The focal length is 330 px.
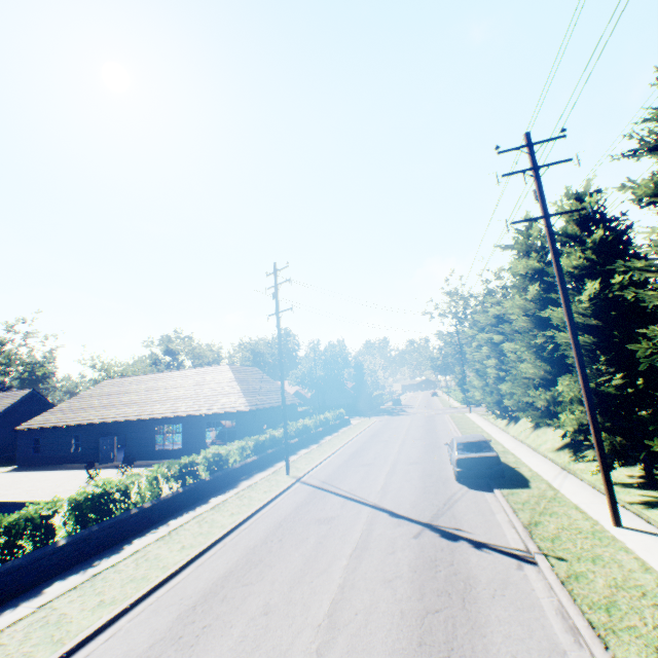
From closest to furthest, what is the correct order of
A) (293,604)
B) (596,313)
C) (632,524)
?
(293,604) < (632,524) < (596,313)

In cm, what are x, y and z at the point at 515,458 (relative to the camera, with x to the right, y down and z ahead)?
(951, 658, 1677)

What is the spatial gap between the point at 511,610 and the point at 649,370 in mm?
8911

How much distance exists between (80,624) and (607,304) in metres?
16.9

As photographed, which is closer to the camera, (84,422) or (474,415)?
(84,422)

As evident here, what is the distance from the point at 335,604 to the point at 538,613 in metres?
3.77

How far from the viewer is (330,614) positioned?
644 centimetres

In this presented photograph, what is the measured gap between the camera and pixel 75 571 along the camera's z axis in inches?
354

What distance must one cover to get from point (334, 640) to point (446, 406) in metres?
52.7

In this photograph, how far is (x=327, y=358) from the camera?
63.8m

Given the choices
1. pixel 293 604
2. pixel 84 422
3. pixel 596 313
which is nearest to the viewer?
pixel 293 604

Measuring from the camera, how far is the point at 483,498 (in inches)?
470

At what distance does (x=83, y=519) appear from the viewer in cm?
1055

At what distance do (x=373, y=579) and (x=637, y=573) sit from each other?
5362mm

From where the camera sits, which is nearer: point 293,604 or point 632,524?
point 293,604

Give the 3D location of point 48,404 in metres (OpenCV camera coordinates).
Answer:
(-34.99, 9.44, 41.09)

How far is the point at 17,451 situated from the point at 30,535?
31899 millimetres

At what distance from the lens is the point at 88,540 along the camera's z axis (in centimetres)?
991

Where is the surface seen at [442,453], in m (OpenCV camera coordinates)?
(6.83, 7.50, 19.77)

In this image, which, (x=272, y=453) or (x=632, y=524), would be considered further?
(x=272, y=453)

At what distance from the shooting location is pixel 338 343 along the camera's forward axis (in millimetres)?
60188

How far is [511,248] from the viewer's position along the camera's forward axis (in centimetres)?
1900

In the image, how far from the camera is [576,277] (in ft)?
41.9
